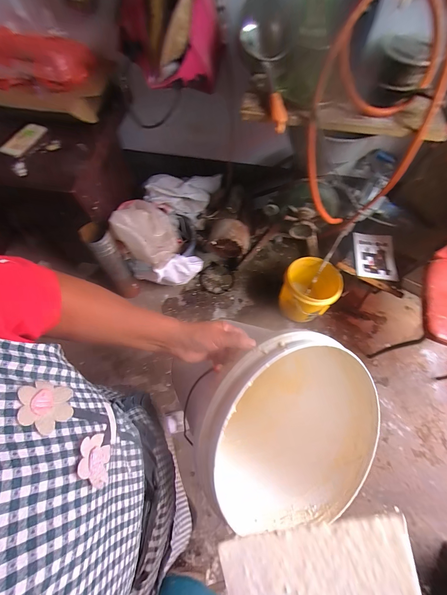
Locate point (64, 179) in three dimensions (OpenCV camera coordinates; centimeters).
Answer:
(-50.4, -37.7, 78.2)

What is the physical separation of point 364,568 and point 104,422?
280mm

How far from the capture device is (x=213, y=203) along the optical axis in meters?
1.24

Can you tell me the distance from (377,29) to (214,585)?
6.227 ft

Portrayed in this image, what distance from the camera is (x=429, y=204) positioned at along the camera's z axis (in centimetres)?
107.7

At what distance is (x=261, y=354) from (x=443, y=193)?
1.21 metres

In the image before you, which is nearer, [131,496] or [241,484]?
[131,496]

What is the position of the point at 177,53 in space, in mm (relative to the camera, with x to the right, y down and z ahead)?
(-129, -693, 699)

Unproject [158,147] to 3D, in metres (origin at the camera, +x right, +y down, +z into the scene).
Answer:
(-0.319, -0.737, 1.212)

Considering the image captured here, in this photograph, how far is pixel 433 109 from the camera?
611 millimetres

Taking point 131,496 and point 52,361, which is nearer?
point 52,361

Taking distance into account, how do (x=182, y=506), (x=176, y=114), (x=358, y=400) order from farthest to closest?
(x=176, y=114) → (x=182, y=506) → (x=358, y=400)

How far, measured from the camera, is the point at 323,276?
125.2 centimetres

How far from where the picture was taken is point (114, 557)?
0.709ft

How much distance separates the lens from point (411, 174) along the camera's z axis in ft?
3.28

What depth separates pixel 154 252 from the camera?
1104 mm

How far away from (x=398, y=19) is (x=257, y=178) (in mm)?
660

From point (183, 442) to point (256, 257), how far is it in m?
1.09

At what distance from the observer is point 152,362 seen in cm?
127.0

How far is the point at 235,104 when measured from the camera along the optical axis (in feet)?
2.96

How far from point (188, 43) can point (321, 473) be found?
106.7 centimetres

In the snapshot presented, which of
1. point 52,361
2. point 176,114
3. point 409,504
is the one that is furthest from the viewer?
point 409,504
